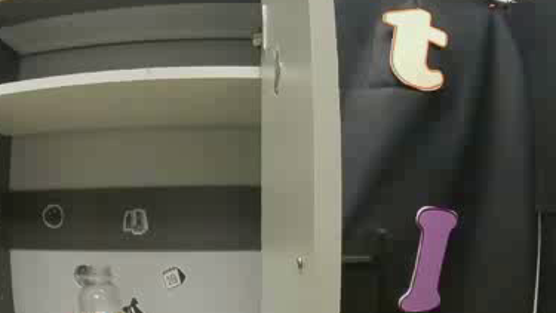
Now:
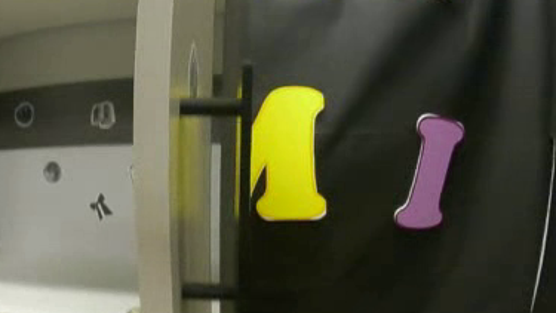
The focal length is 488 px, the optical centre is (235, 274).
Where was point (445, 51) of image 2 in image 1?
[439, 143]
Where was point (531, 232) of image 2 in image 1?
[524, 304]
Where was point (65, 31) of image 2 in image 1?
[95, 132]
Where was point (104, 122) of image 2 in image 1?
[137, 228]
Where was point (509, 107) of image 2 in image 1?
[498, 190]
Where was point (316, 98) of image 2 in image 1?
hidden
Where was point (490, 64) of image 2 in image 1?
[477, 150]
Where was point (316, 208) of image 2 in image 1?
hidden
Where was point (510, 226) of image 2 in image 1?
[505, 301]
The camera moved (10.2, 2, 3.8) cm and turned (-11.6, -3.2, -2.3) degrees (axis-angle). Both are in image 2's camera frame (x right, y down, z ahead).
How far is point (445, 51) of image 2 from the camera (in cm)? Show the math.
In image 1: (439, 143)
Lens distortion: too large to triangulate
Depth by eye ≈ 99.6 cm
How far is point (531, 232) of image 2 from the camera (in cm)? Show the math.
In image 1: (524, 304)
Lens distortion: too large to triangulate
Depth by eye ≈ 115.6 cm
